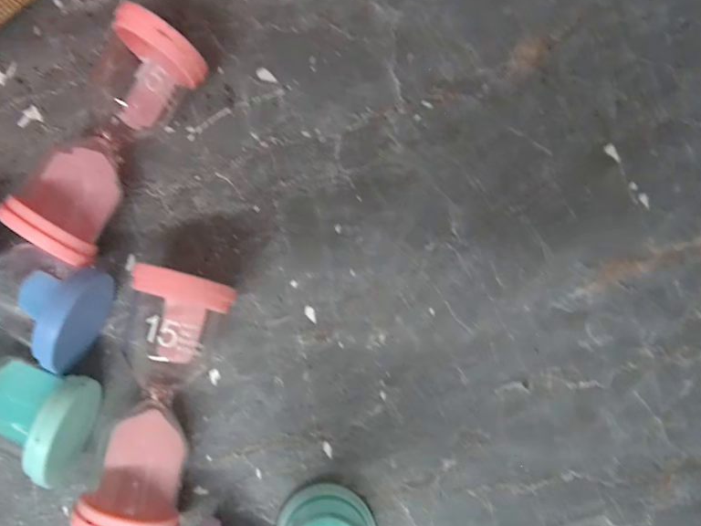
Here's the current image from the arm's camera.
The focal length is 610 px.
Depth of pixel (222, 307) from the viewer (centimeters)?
24.8
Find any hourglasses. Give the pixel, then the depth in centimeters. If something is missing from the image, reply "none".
(152, 409), 25.4 centimeters
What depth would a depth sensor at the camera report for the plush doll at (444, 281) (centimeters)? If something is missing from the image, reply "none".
none
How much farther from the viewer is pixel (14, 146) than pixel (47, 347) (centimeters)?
4.6
